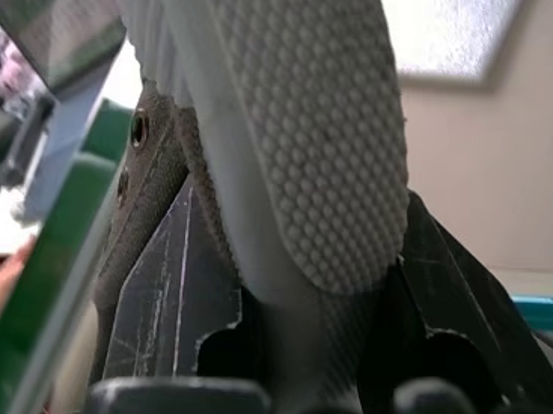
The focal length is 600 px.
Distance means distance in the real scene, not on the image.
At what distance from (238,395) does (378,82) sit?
0.111 ft

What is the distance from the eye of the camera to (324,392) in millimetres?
71

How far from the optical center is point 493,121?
0.317m

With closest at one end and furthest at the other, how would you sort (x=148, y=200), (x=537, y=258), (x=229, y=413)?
(x=229, y=413) → (x=148, y=200) → (x=537, y=258)

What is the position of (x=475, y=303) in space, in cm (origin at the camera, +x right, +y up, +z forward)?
(2.1, -1.0, 6.6)

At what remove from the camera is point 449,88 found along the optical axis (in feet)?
1.136

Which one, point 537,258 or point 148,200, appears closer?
point 148,200

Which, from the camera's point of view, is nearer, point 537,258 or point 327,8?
point 327,8

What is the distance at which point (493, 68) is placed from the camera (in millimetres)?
330

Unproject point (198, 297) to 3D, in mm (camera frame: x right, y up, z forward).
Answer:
(-8, -9, 63)

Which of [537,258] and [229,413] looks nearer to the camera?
[229,413]

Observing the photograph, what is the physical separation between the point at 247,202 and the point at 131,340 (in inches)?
0.73

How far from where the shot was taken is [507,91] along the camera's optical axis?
1.046 feet

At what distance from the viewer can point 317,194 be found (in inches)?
2.36

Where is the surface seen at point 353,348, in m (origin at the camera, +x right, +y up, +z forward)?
(0.009, -0.016, 0.070)

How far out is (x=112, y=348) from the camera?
0.202 ft

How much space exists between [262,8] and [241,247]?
0.96 inches

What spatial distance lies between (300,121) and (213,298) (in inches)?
0.81

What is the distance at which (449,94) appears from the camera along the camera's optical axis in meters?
0.344

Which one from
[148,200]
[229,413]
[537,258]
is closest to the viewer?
[229,413]

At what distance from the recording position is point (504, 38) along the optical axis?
13.11 inches

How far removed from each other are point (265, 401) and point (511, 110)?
28.9 cm

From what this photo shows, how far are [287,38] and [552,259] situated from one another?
242 mm
